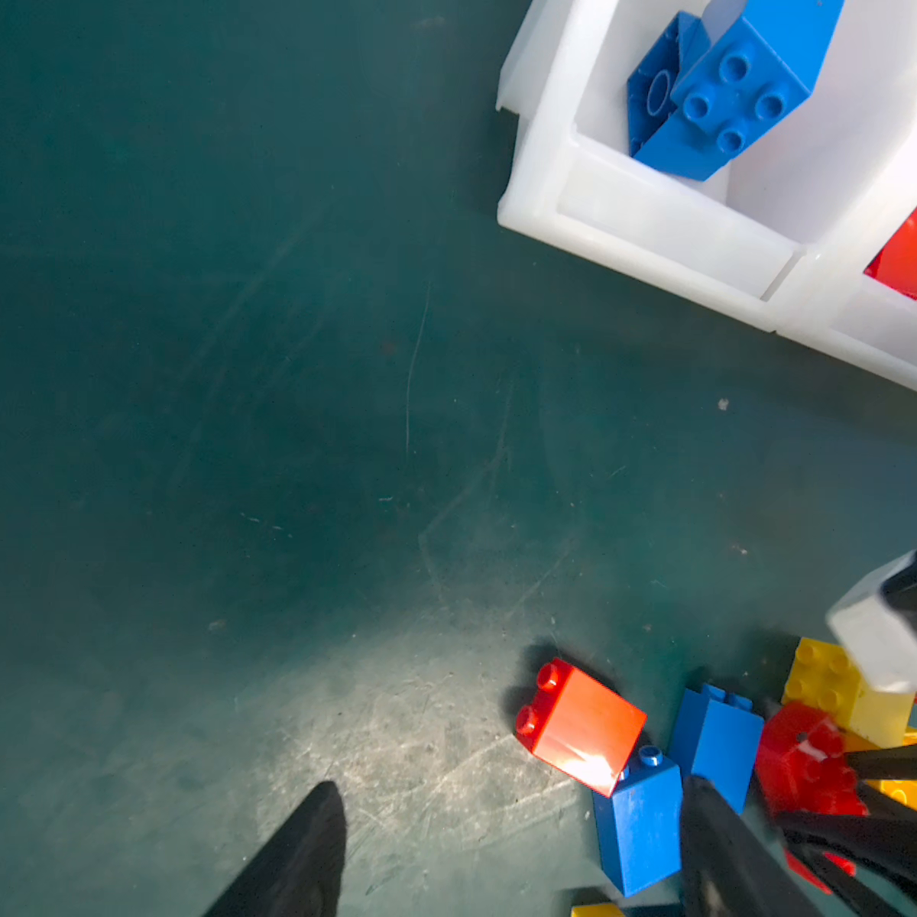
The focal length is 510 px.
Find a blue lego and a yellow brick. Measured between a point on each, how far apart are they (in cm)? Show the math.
Blue lego: at (720, 727), depth ≈ 20.8 cm
Yellow brick: at (827, 685), depth ≈ 22.2 cm
Difference in the image plane ≈ 5.3 cm
Depth difference = 22.2 - 20.8 = 1.4 cm
Distance = √(difference in the image plane² + depth difference²) = √(5.3² + 1.4²) = 5.5 cm
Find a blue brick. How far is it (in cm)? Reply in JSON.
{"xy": [746, 78], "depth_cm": 15.6}
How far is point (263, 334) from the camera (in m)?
0.16
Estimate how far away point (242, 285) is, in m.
0.16
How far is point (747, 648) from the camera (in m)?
0.23
